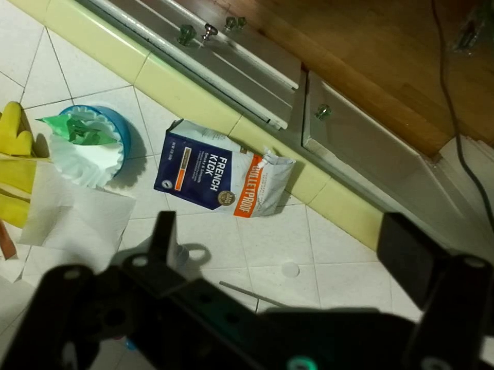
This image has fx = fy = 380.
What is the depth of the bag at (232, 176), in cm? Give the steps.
True span ≈ 17.2 cm
Edge pixels: (162, 151), (281, 194)
Span in the image = √((281 − 162)² + (194 − 151)²) = 127 px
Depth = focal length × true span / span in the image = 380 × 17.2 / 127 = 51.5 cm
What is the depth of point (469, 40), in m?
1.173
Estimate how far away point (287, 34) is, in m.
1.303
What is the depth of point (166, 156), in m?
0.502
